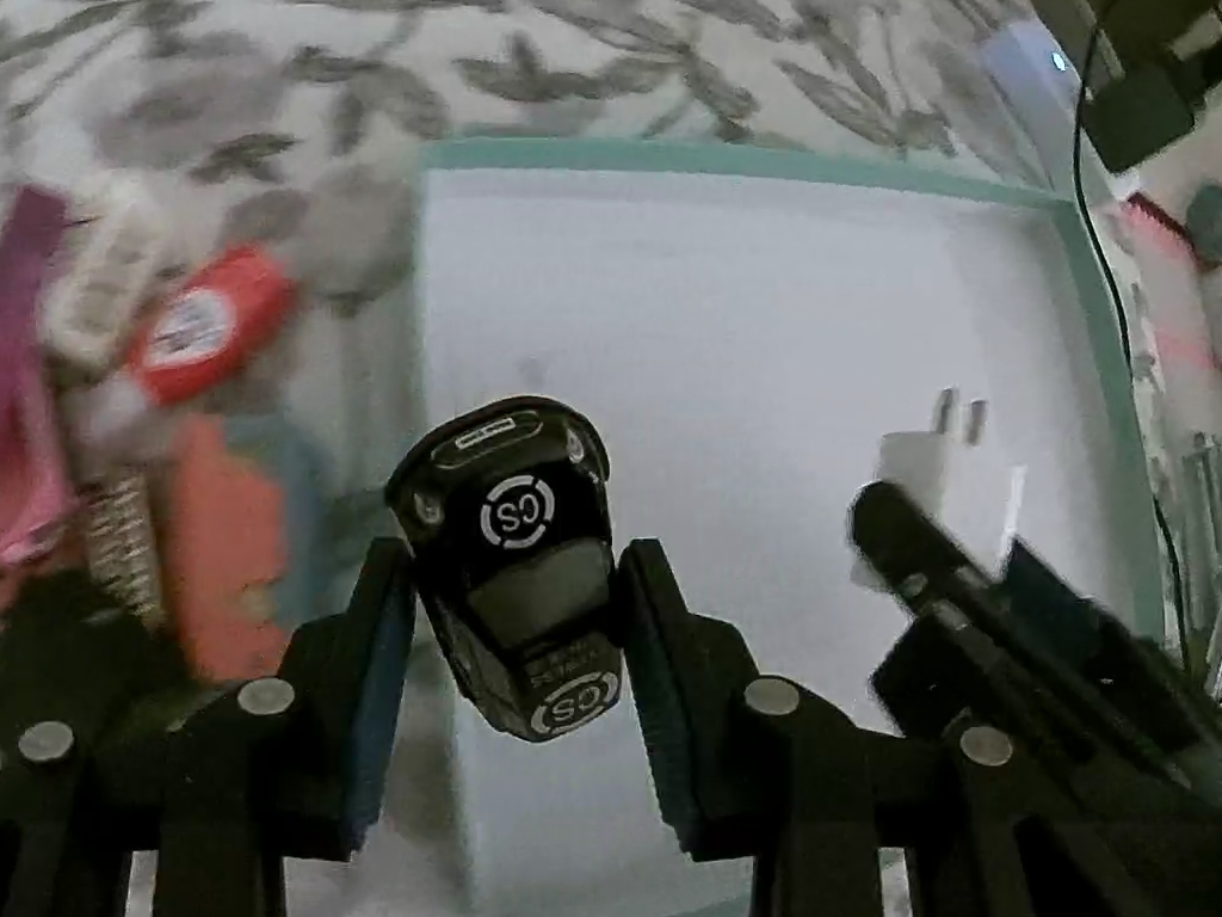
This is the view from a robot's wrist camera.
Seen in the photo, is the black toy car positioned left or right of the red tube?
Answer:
Right.
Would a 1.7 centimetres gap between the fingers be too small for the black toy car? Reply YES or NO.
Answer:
YES.
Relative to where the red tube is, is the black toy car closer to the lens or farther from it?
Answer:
Closer.
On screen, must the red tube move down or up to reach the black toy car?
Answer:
Down.
